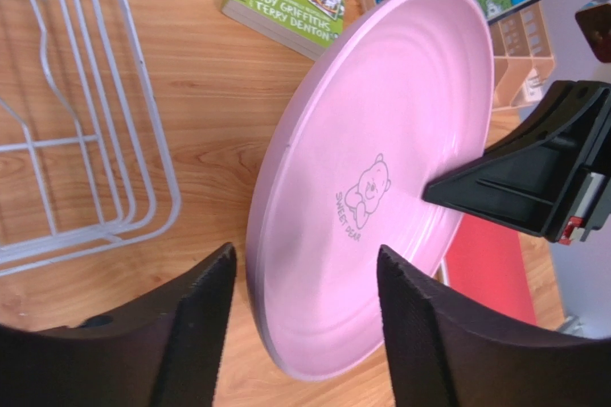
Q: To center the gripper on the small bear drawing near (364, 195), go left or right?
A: Right
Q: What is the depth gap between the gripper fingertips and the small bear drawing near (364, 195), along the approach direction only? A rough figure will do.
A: 6 cm
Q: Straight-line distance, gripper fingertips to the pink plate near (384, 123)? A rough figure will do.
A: 9 cm
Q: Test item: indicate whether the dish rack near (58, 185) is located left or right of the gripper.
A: Left
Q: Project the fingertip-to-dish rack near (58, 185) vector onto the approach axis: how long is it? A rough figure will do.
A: 10 cm
